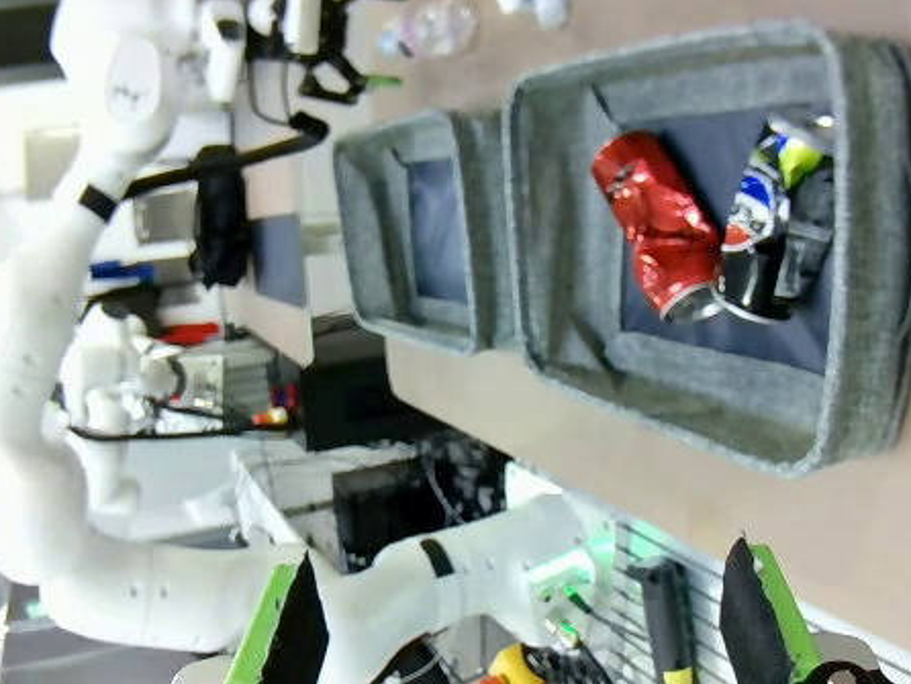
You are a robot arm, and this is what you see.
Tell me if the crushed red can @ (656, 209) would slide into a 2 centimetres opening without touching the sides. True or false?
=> False.
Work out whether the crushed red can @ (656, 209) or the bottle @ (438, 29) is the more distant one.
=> The bottle.
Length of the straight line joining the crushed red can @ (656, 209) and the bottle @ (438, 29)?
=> 0.371 metres.
